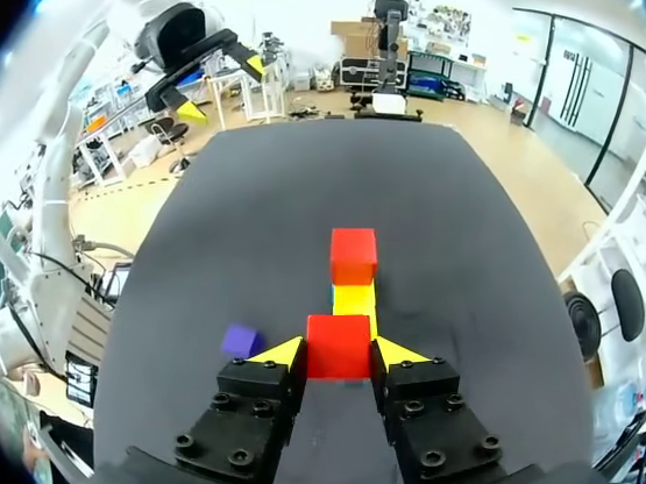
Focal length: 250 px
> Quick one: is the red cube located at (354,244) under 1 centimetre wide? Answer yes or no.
No.
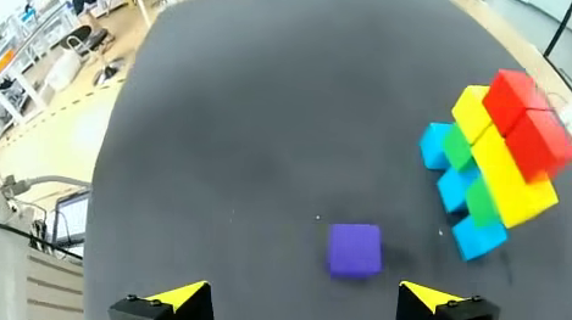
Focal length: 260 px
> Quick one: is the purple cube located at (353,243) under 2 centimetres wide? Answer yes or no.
No.
